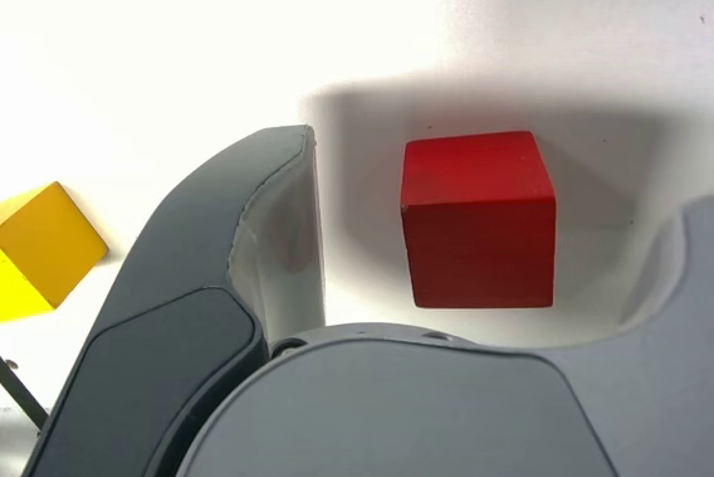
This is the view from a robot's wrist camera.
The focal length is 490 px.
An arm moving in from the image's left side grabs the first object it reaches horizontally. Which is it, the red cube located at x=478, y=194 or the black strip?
the black strip
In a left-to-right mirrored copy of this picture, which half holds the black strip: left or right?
right
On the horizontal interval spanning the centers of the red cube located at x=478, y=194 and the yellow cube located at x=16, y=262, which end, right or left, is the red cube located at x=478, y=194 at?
right
